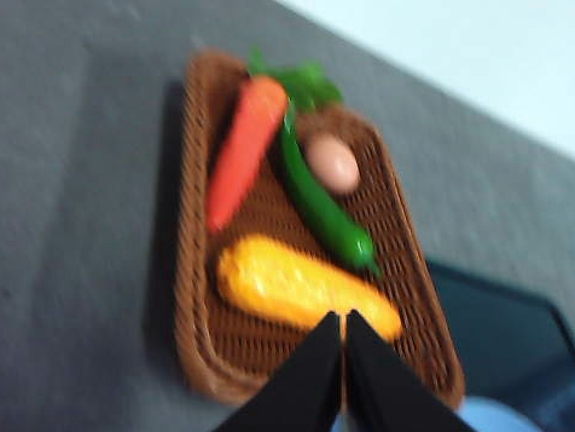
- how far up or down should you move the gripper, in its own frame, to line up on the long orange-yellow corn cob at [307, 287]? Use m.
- Down 0.108 m.
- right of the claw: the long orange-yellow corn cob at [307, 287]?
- No.
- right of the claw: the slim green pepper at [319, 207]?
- No.
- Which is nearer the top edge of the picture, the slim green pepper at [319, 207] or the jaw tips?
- The slim green pepper at [319, 207].
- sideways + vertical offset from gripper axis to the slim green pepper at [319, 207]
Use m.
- Left 0.021 m and down 0.094 m.
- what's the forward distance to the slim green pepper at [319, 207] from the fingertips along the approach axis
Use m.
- 0.304 m.
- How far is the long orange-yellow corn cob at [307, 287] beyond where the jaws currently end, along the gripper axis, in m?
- 0.201 m.
